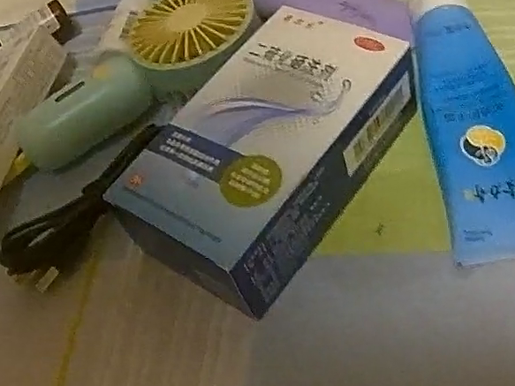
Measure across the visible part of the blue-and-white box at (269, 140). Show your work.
Real size ≈ 7.3 cm
Endpoints: (201, 88), (347, 200)
Size in the image = √((347 - 201)² + (200 - 88)²) = 184 px
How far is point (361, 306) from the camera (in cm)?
23.7
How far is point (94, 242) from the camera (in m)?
0.28
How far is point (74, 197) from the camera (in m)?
0.30
